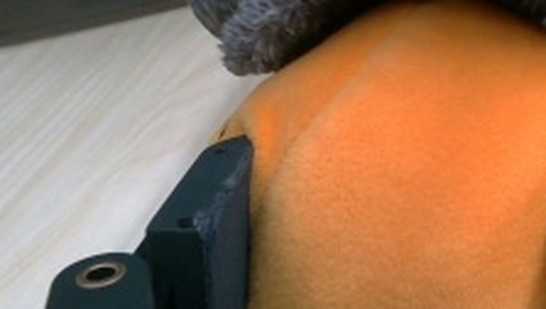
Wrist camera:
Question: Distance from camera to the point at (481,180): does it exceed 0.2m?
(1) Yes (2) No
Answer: 2

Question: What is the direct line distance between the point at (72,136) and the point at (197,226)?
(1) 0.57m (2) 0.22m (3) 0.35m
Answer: 2

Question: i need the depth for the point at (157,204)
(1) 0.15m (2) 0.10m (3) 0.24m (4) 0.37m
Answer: 3

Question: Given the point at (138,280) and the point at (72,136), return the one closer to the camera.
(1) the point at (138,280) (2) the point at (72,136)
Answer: 1

